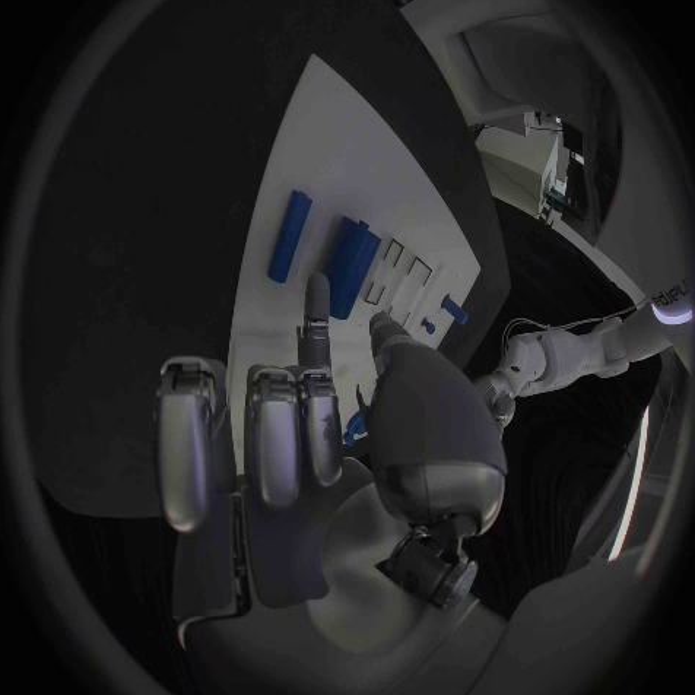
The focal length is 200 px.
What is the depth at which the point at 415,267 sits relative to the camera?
0.637 ft

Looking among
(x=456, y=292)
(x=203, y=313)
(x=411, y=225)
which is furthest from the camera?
(x=456, y=292)

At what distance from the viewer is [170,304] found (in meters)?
0.10

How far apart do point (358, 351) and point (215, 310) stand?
16.4cm

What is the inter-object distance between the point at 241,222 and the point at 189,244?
0.04 metres

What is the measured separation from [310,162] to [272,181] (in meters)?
0.03

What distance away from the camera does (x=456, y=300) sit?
32.3 cm

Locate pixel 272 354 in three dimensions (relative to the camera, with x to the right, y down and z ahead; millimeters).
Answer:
(-67, 5, 169)

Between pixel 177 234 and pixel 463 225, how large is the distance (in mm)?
319

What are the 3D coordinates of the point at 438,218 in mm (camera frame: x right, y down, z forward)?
(107, -121, 198)

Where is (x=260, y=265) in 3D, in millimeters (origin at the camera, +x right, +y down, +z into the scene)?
(-62, -47, 128)

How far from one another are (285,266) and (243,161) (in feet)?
0.21

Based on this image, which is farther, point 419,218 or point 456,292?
point 456,292

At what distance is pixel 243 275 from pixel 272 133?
0.08m

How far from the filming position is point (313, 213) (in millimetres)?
129

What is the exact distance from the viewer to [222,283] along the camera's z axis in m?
0.12

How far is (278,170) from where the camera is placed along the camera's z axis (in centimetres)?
10.1

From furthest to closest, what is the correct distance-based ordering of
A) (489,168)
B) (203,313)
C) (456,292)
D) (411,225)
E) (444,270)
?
1. (489,168)
2. (456,292)
3. (444,270)
4. (411,225)
5. (203,313)

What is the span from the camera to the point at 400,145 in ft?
0.43

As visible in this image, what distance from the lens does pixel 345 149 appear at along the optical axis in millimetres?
114

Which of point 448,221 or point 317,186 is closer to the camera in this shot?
point 317,186

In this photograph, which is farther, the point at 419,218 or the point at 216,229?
the point at 419,218

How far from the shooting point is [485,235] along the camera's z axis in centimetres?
28.3
